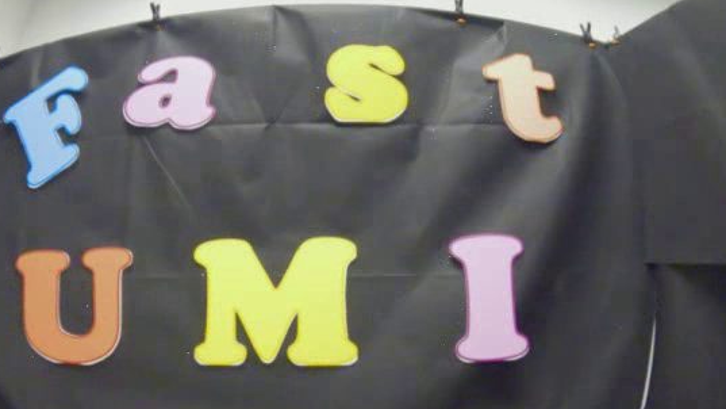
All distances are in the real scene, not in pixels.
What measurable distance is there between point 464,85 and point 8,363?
4.651ft

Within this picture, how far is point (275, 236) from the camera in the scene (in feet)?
3.126

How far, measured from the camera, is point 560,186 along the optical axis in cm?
101.1

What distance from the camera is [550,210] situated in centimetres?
99.0

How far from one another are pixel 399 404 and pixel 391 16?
113.9 cm

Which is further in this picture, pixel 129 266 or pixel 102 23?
pixel 102 23

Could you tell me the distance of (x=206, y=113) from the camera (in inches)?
39.26

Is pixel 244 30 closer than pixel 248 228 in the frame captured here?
No

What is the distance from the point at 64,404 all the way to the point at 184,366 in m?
0.345

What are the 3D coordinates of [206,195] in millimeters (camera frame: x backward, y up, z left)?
(-949, 33, 352)

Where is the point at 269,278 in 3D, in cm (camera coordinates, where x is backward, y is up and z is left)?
(-92.4, -18.1, 20.4)

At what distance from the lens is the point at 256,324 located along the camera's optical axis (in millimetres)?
888

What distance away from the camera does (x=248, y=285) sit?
0.911 metres

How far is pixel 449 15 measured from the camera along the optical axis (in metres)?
1.174

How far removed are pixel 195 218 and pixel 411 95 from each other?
2.061ft

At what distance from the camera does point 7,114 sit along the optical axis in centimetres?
88.9

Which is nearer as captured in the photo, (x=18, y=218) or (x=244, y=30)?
(x=18, y=218)

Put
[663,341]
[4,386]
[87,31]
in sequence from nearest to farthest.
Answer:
[4,386] → [663,341] → [87,31]

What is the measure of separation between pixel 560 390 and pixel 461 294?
0.376 meters

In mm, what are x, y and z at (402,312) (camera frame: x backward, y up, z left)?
(-914, -260, -88)

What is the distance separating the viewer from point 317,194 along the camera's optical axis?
987mm

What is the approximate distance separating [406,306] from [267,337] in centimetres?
31.6

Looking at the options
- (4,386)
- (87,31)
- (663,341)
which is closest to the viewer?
(4,386)
